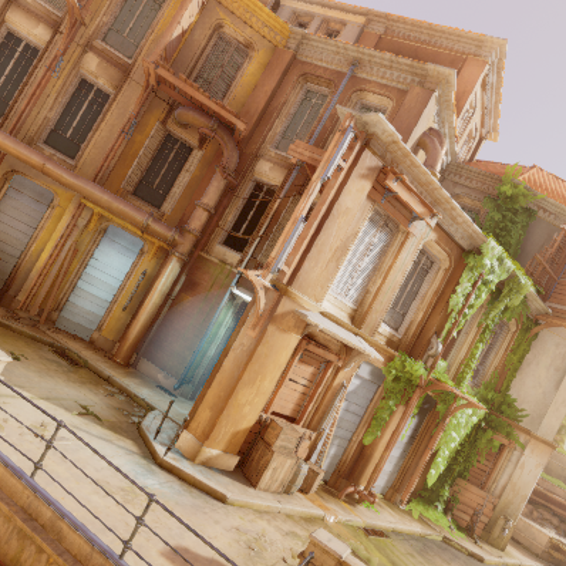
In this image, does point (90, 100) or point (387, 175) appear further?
point (90, 100)

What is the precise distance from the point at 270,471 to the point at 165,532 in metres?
3.58

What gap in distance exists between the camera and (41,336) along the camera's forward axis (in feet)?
47.4

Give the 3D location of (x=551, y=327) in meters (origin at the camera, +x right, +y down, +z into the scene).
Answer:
(10.64, 1.77, 16.80)

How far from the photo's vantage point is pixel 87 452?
8.87m

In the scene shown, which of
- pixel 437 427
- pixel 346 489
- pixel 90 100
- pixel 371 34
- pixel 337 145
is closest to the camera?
pixel 337 145

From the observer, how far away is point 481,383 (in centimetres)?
1650

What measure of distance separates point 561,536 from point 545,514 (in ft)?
3.63

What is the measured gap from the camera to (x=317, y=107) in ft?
54.8

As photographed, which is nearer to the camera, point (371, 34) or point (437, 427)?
point (437, 427)

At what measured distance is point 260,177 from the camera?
54.3 ft

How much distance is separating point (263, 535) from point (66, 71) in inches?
594

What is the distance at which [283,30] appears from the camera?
16965mm

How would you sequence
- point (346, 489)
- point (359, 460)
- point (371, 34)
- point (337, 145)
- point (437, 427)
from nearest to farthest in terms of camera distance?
point (337, 145), point (346, 489), point (359, 460), point (437, 427), point (371, 34)

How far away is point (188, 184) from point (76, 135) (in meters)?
3.76

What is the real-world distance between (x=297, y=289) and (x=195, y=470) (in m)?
4.67

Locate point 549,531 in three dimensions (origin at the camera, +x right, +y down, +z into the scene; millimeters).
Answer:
(12101, 11264, 18413)

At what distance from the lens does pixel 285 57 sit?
55.8 feet

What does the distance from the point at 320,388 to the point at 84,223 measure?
9533 millimetres

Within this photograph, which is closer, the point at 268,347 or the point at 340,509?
the point at 268,347

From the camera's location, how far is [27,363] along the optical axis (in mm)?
12132

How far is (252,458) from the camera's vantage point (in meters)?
11.0

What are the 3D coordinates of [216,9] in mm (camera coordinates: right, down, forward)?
(-2104, -9208, 16839)
